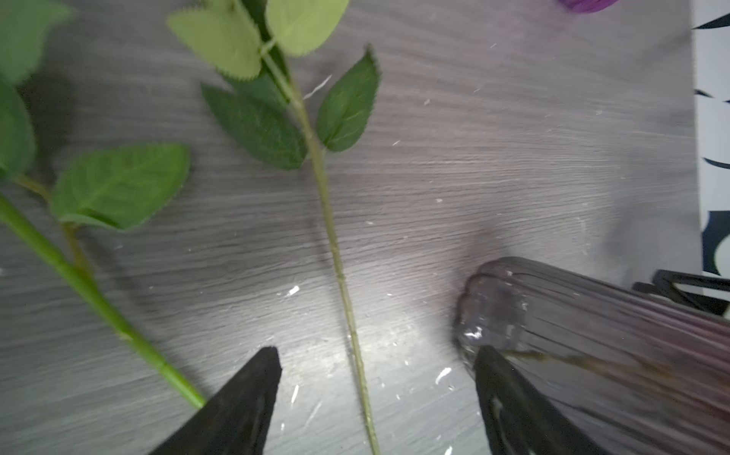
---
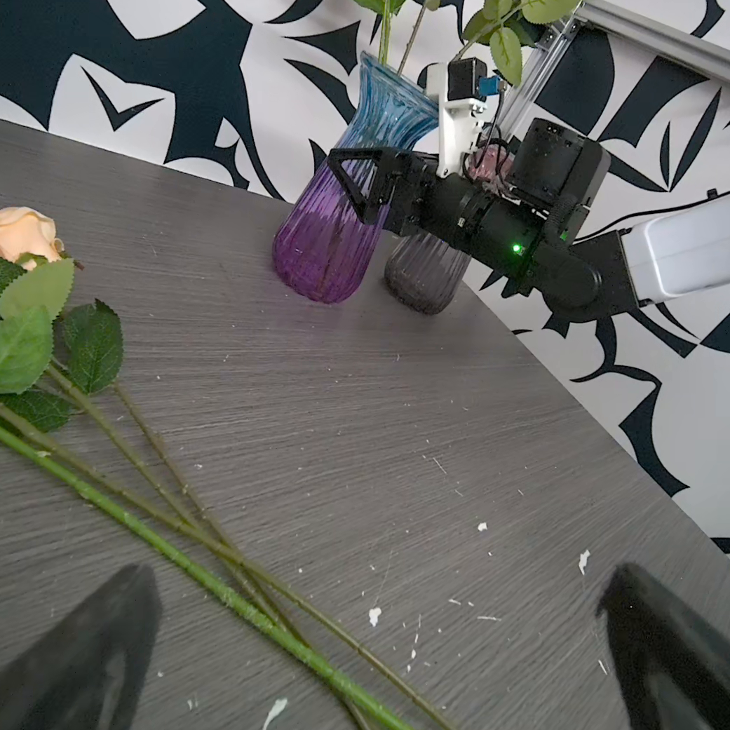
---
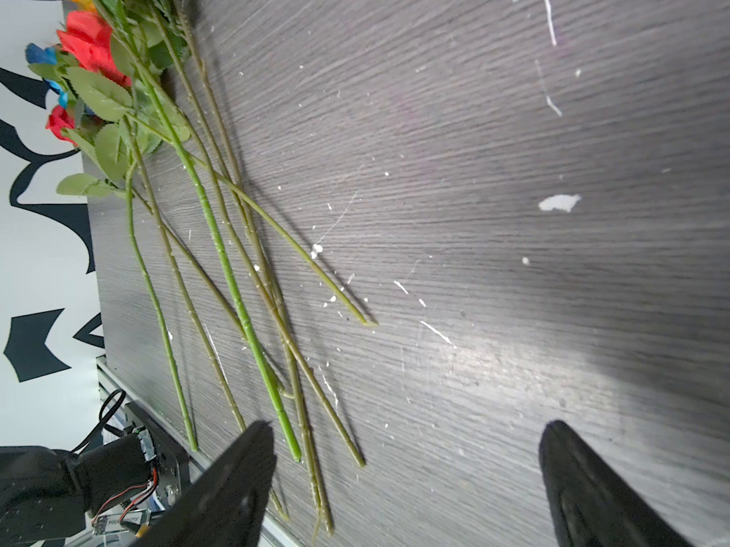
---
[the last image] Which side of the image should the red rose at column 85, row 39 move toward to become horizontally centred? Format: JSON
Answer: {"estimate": "right"}
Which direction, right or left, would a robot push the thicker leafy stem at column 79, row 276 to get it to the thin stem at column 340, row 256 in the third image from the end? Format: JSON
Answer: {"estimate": "right"}
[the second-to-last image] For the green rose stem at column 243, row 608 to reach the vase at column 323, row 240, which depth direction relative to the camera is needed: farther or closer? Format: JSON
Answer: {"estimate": "farther"}
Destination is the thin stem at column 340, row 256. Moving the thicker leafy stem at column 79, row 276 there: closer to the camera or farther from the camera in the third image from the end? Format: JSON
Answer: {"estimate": "farther"}
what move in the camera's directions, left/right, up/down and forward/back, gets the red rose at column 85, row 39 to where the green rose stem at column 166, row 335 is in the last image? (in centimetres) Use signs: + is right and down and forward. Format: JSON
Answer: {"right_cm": 3.1, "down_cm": 24.9, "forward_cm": 5.4}
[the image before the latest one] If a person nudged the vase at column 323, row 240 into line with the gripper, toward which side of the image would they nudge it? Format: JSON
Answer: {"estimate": "right"}
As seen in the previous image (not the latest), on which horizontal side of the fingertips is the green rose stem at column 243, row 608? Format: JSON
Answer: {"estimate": "left"}
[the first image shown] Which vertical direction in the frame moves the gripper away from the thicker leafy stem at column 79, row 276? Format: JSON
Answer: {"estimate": "down"}
